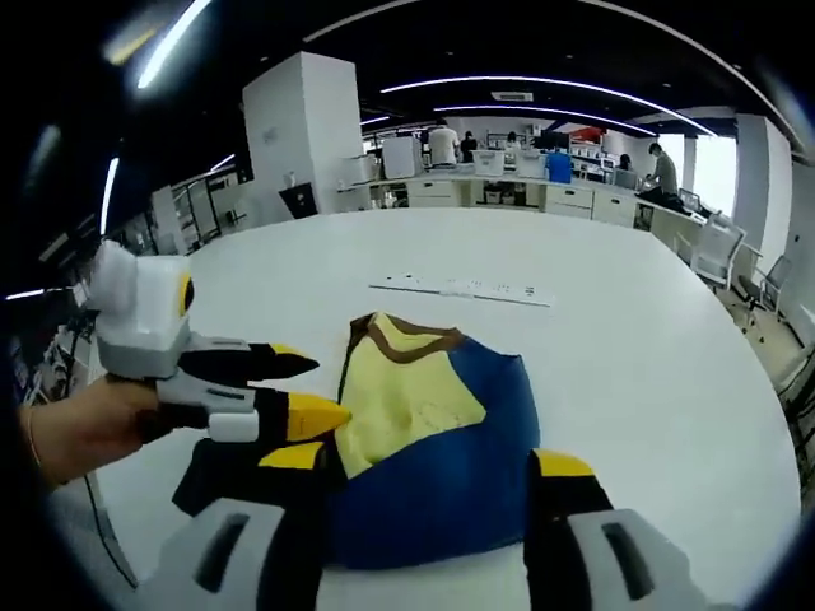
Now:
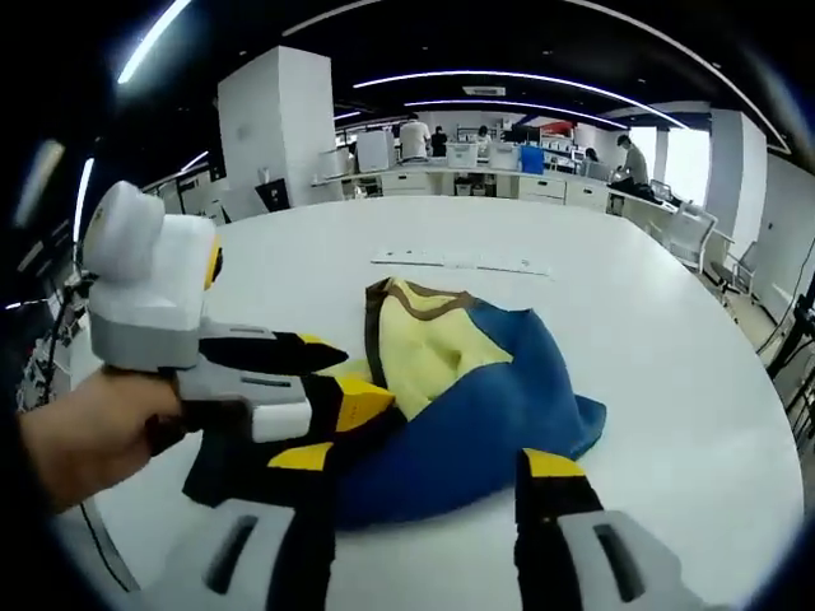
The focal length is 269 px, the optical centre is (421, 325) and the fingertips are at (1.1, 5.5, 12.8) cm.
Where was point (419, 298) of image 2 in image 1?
[402, 336]
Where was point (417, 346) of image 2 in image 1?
[383, 394]
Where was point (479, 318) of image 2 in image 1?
[460, 363]
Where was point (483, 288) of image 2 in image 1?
[475, 322]
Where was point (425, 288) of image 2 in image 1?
[411, 324]
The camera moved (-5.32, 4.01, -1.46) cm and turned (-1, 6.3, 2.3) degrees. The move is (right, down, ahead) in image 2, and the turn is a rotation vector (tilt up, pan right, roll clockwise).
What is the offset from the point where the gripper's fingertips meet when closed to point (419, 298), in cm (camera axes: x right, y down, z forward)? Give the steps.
Match in image 1: (402, 336)
Lens distortion: small
Without the rotation = (402, 336) rotated by (1, -6.3, -2.3) degrees = (372, 333)
Shift in x = 372 - 419 = -47 px
Pixels from centre = 372 - 421 = -49 px
Depth = (focal length × move right - pixels from centre × move ahead) / shift = (269 × (-5.32) - (-49) × (-1.46)) / (-47) = (-1431.08 - 71.54) / (-47) = -1502.62 / (-47) = 32.0 cm
Right of the camera = (x - centre x) × depth / focal length = (419 - 421) × 32.0 / 269 = -0.2 cm
Down from the camera = (y - centre y) × depth / focal length = (298 - 325) × 32.0 / 269 = -3.2 cm
From the fingertips = (right, down, depth) - fingertips = (-0.2, -3.2, 32.0) - (1.1, 5.5, 12.8) = (-1.3, -8.7, 19.2) cm
Between the fingers? no
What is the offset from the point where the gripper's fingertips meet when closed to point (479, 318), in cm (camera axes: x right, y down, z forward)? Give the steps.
Match in image 1: (460, 363)
Lens distortion: small
Without the rotation = (460, 363) rotated by (1, -6.3, -2.3) degrees = (431, 357)
Shift in x = 431 - 479 = -48 px
Pixels from centre = 431 - 421 = 10 px
Depth = (focal length × move right - pixels from centre × move ahead) / shift = (269 × (-5.32) - 10 × (-1.46)) / (-48) = (-1431.08 - (-14.6)) / (-48) = -1416.48 / (-48) = 29.5 cm
Right of the camera = (x - centre x) × depth / focal length = (479 - 421) × 29.5 / 269 = 6.4 cm
Down from the camera = (y - centre y) × depth / focal length = (318 - 325) × 29.5 / 269 = -0.8 cm
From the fingertips = (right, down, depth) - fingertips = (6.4, -0.8, 29.5) - (1.1, 5.5, 12.8) = (5.3, -6.3, 16.7) cm
Between the fingers? no
